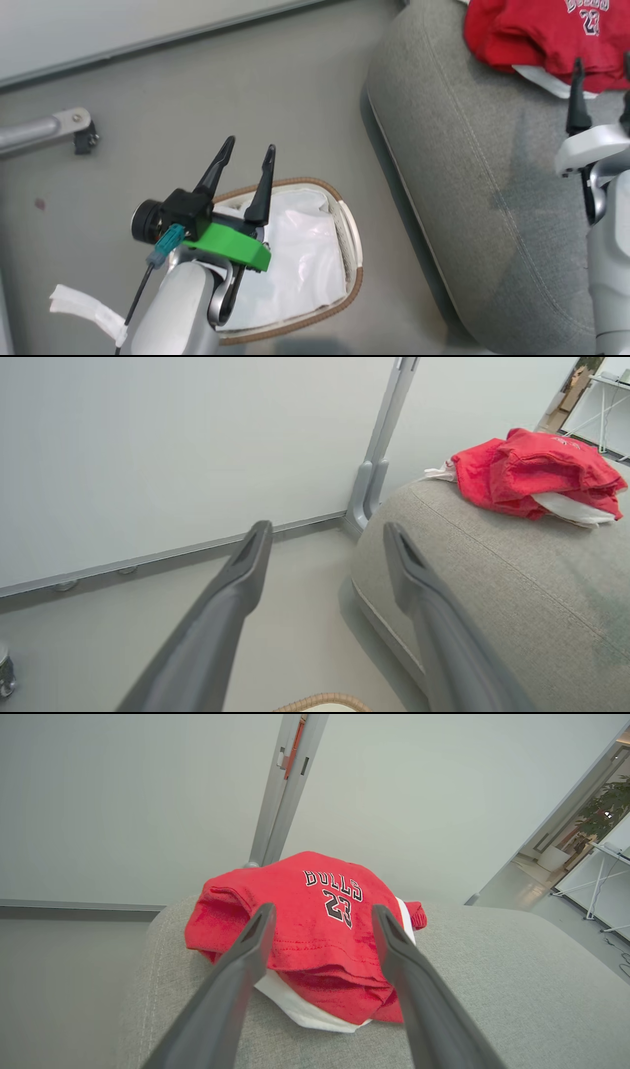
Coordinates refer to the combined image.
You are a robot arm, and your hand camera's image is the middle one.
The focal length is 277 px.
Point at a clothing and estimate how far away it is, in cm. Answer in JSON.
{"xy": [540, 470], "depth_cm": 33.6}
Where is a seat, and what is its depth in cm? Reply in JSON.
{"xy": [524, 592], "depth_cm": 31.6}
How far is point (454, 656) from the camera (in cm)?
6.0
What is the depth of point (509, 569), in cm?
33.3
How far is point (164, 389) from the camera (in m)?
0.398
